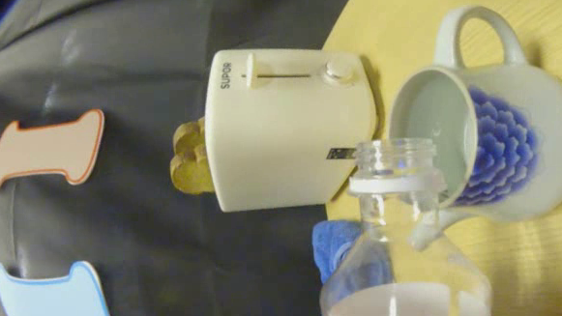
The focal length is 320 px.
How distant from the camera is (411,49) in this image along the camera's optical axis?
0.936 ft

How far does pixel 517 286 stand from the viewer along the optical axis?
5.91 inches

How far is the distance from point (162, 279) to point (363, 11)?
52.2 centimetres

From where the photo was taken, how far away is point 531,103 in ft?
0.345

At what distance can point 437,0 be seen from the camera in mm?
241

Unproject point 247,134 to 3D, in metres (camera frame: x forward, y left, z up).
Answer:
(0.299, 0.034, 0.025)

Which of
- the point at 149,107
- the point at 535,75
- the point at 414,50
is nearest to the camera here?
the point at 535,75

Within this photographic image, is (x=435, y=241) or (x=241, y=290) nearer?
(x=435, y=241)

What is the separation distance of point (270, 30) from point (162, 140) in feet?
1.025

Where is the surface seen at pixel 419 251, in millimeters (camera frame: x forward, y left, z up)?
(87, -43, -34)

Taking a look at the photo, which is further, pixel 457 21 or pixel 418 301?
pixel 457 21

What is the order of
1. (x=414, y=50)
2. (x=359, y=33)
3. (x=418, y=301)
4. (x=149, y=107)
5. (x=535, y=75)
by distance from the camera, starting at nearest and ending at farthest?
(x=418, y=301), (x=535, y=75), (x=414, y=50), (x=359, y=33), (x=149, y=107)

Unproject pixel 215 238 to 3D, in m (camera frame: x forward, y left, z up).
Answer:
(0.431, 0.102, -0.124)

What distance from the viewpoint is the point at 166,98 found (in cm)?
50.8

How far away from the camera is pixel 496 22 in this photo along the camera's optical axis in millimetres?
127

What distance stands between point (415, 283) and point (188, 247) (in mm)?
396

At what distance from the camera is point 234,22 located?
571mm

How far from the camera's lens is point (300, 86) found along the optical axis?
307mm

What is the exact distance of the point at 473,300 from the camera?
75 millimetres

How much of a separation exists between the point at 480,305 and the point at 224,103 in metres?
0.270

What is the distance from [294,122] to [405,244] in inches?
9.01

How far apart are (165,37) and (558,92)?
631 millimetres

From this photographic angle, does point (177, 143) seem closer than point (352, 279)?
No
